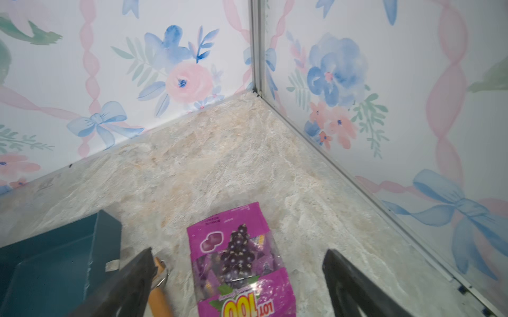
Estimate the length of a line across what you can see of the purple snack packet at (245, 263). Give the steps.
Physical span ≈ 13.5 cm
Opposite edges: (193, 271), (280, 258)
Apparent span = √((280 - 193)² + (271 - 258)²) = 88 px
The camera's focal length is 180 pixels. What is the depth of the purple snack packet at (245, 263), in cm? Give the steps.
Depth = focal length × physical span / apparent span = 180 × 13.5 / 88 = 27.6 cm
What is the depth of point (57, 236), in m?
0.35
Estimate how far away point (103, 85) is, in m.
0.45
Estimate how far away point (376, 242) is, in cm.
33.0
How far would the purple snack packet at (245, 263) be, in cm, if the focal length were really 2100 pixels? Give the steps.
Depth = focal length × physical span / apparent span = 2100 × 13.5 / 88 = 322.2 cm
